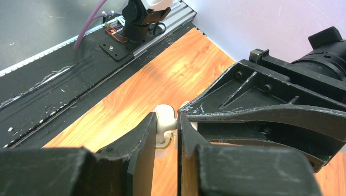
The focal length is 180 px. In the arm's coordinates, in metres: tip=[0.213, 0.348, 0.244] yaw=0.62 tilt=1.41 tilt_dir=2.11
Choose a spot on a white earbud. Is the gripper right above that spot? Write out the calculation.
White earbud: pixel (165, 118)
Where the gripper would land: (164, 118)
Gap right in the image ≈ -0.001 m
Gap up in the image ≈ -0.002 m
Image right, in the arm's axes = (cos(yaw), sin(yaw)) = (cos(0.62), sin(0.62)) = (0.814, 0.581)
Image up, in the arm's axes = (-sin(yaw), cos(yaw)) = (-0.581, 0.814)
Move = gap right × image right + gap up × image up = -0.001 × (0.814, 0.581) + (-0.002) × (-0.581, 0.814) = (0.000, -0.002) m
Target = tip + move = (0.213, 0.348) + (0.000, -0.002) = (0.213, 0.346) m
Distance to move = √(0.000² + (-0.002)²) = 0.002 m
Lined up (within 0.02 m)? 0.002 < 0.02, so yes
